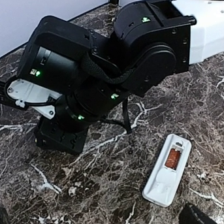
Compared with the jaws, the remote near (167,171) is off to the right.
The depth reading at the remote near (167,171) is 0.33m.
